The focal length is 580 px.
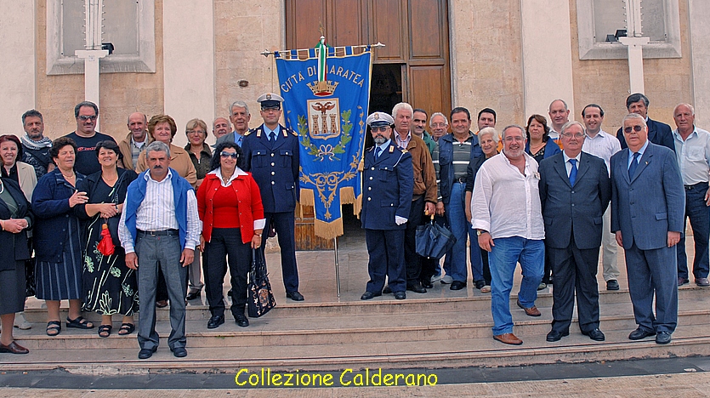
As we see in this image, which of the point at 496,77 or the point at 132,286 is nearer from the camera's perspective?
the point at 132,286

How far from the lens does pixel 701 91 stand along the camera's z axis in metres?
9.70

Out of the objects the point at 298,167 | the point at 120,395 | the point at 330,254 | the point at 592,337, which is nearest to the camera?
the point at 120,395

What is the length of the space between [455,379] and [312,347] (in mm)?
1291

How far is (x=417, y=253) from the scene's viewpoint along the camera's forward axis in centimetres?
589

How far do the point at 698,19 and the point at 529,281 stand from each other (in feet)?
23.3

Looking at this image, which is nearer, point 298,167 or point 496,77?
point 298,167

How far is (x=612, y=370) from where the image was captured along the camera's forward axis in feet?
15.4

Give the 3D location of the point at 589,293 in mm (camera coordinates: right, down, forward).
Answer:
(2029, 820, 5093)

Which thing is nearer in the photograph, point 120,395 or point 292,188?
point 120,395

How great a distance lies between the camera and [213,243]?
5.18 m

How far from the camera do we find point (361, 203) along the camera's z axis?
6.03m

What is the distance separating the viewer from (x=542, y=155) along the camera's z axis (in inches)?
227

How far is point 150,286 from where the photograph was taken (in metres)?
4.76

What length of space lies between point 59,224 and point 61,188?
348 millimetres

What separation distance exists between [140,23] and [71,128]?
81.9 inches

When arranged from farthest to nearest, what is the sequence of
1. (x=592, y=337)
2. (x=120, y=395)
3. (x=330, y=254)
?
(x=330, y=254)
(x=592, y=337)
(x=120, y=395)

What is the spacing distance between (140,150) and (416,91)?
211 inches

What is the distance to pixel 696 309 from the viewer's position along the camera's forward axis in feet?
18.6

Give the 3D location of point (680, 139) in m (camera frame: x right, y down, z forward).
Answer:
(3.46, -0.64, 6.26)

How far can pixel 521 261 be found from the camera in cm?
512

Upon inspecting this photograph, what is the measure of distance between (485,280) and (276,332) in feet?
7.79

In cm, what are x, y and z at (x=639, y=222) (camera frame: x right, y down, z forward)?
(237, 19, 491)
